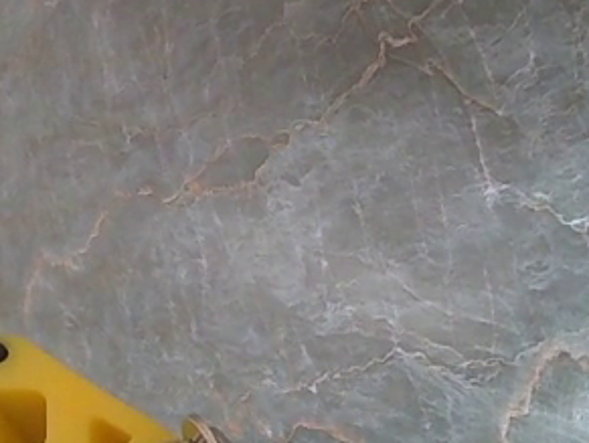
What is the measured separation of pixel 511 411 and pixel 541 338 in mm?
24

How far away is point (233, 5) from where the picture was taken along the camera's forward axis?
279mm

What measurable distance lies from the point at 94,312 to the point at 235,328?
14.7cm

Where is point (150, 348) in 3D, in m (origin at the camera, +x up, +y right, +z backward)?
(-0.062, -0.070, -0.381)

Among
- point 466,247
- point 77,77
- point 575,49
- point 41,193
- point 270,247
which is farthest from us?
point 41,193

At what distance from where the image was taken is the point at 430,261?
223 millimetres

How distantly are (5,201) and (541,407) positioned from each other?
0.42 meters

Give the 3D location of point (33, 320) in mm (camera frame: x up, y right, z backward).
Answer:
(-66, -175, -522)

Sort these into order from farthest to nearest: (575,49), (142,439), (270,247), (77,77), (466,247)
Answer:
(77,77), (270,247), (466,247), (575,49), (142,439)

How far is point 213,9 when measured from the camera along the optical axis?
29.0 centimetres

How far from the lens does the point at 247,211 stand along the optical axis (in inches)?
11.54

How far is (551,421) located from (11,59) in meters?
0.39

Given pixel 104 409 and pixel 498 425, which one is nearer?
pixel 104 409

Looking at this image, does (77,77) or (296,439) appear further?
(77,77)

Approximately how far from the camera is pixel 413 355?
235mm

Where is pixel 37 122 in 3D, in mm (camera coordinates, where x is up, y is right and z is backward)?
(58, -150, -455)

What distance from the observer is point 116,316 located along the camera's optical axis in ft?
1.34

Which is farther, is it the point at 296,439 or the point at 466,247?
the point at 296,439

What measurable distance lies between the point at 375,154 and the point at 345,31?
38 millimetres

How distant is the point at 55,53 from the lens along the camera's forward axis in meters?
0.41

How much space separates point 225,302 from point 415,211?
11.6cm

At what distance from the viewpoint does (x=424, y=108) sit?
216 mm

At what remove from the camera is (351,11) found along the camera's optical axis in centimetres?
23.2
